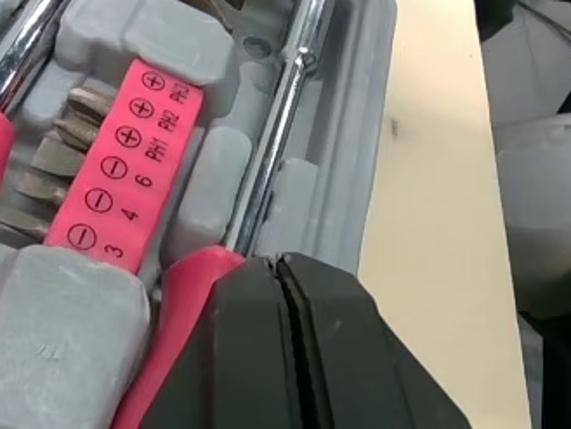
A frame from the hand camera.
Where along the depth axis is the spot at pixel (311, 63), counting from the camera? 14.8 centimetres
Tell me the distance from the viewpoint to the spot at pixel (259, 186). 12.4 centimetres
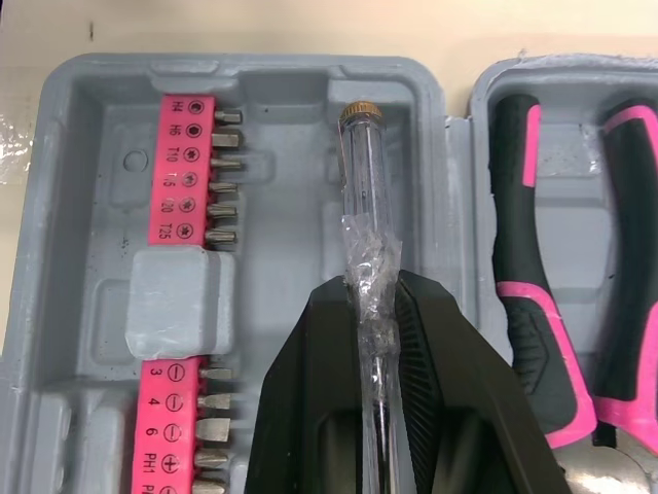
Where along the depth axis is the spot at pixel (549, 323), counting from the camera? 11.0 centimetres
Tell me the distance from the viewpoint to the spot at pixel (335, 156). 12.7 centimetres
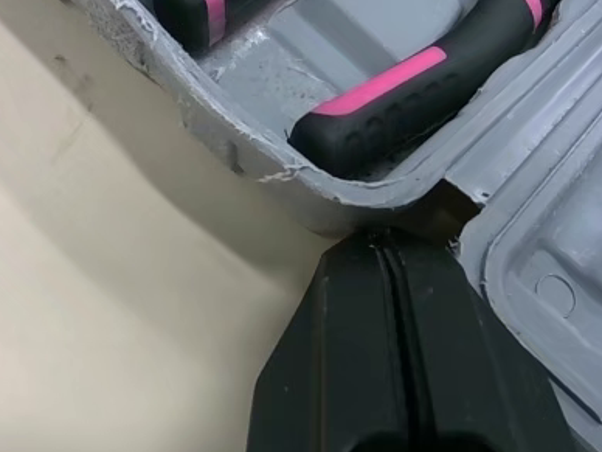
Where along the depth axis is the spot at pixel (165, 83), counting from the camera? 9.9 centimetres
Tell me the distance from the viewpoint to the spot at pixel (233, 291). 10.1 centimetres
